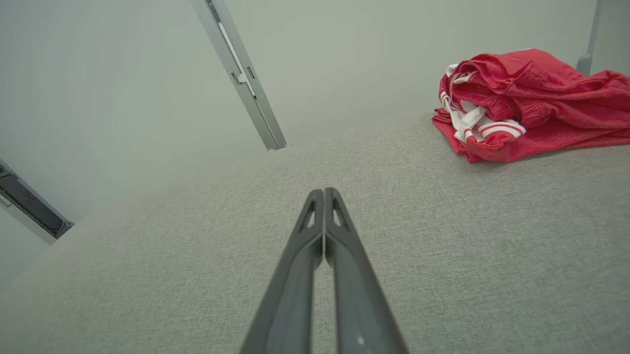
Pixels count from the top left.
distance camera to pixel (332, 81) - 71.4 cm
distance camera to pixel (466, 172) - 25.3 cm
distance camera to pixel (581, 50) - 64.8 cm
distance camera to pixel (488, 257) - 17.9 cm
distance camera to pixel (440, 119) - 34.7 cm
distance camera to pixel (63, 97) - 74.7 cm
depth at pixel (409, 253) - 20.2 cm
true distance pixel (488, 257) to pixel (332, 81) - 63.7 cm
